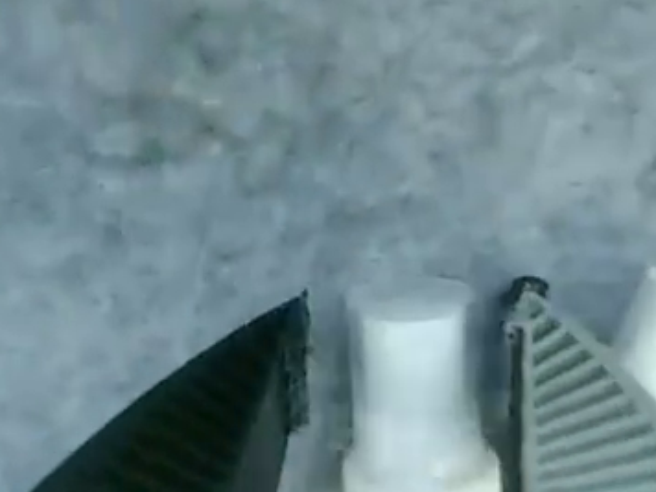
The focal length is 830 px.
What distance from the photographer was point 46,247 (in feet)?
0.419

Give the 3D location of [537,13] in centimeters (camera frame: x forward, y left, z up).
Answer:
(11.1, -2.8, 3.1)

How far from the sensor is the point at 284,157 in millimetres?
120

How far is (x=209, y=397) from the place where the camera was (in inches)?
4.29

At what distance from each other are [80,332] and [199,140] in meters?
0.037

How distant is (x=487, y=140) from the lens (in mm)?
116

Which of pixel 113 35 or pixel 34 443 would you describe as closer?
pixel 113 35

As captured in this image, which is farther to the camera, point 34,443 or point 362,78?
point 34,443

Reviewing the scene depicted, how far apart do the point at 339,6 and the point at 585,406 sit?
0.061 m

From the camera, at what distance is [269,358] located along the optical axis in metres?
0.115

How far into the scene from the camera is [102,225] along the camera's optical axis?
0.412 ft

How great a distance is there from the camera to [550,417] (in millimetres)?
103

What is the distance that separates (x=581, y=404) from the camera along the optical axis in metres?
0.104

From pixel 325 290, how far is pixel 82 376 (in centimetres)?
4.2

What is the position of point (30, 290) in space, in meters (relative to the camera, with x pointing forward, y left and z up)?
(0.130, 0.046, -0.007)

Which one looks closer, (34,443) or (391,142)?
(391,142)

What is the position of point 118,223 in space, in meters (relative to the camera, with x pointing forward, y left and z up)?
(0.125, 0.031, 0.003)

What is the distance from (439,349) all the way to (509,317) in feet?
0.054

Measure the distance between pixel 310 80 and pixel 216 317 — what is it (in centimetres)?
3.9

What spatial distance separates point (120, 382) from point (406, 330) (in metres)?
0.050

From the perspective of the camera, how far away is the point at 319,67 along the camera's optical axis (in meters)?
0.116
